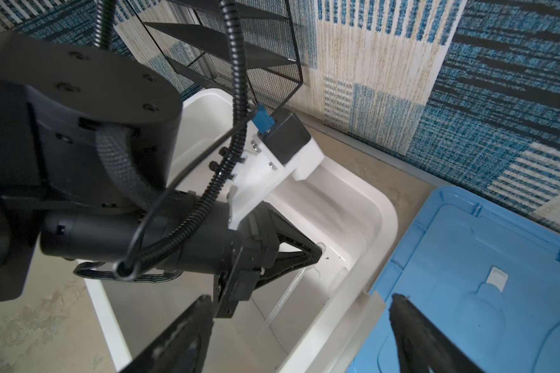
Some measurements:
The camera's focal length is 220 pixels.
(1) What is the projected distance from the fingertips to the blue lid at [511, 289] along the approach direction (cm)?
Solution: 13.4 cm
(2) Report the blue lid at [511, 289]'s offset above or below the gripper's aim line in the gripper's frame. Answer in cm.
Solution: down: 15.5 cm
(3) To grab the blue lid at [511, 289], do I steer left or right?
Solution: right
